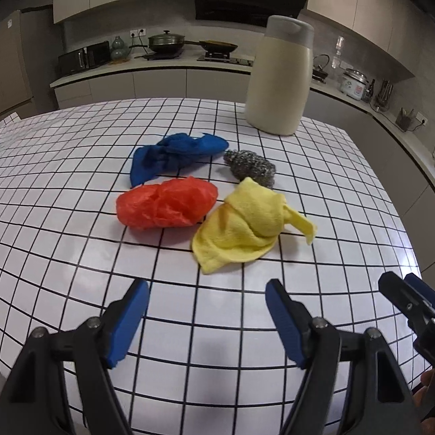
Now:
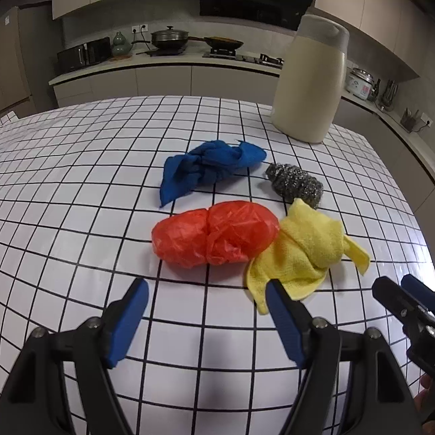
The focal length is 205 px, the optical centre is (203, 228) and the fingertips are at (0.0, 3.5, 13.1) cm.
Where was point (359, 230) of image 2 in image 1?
[319, 210]
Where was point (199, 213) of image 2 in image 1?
[151, 187]
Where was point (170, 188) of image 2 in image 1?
[139, 173]
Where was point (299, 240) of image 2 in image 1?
[238, 209]
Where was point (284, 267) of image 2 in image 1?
[225, 232]
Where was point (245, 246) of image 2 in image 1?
[185, 211]
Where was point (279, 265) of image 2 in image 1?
[222, 232]
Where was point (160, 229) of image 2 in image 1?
[121, 199]
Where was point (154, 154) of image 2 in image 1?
[133, 148]
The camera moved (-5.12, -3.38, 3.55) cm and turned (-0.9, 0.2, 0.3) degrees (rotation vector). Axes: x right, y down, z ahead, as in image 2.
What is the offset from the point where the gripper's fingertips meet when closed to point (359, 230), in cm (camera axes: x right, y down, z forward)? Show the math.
Same point in image 1: (319, 210)
Lens distortion: too large to triangulate
Depth by eye ≈ 22.7 cm
Right of the camera ≈ 22.0 cm
Down from the camera ≈ 0.3 cm
Offset = (right, down, depth) - fingertips = (22.0, 0.3, 22.7) - (0.0, 3.5, 13.1) = (22.0, -3.2, 9.6) cm
Would the fingertips close on that exact spot? no
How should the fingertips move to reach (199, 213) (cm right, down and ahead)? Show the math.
Same point in image 1: (151, 187)
Lens distortion: small
Without the rotation = (151, 187) rotated by (0.9, -0.2, -0.3) degrees = (150, 184)
Shift in x = 150 - 199 = -49 px
Pixels from centre = 150 - 203 = -53 px
Depth = (focal length × move right - pixels from centre × move ahead) / shift = (205 × (-5.12) - (-53) × 3.55) / (-49) = (-1049.6 - (-188.15)) / (-49) = -861.45 / (-49) = 17.6 cm
Right of the camera = (x - centre x) × depth / focal length = (199 - 203) × 17.6 / 205 = -0.3 cm
Down from the camera = (y - centre y) × depth / focal length = (213 - 228) × 17.6 / 205 = -1.3 cm
Offset = (right, down, depth) - fingertips = (-0.3, -1.3, 17.6) - (0.0, 3.5, 13.1) = (-0.3, -4.8, 4.5) cm
Would the fingertips close on that exact spot? no
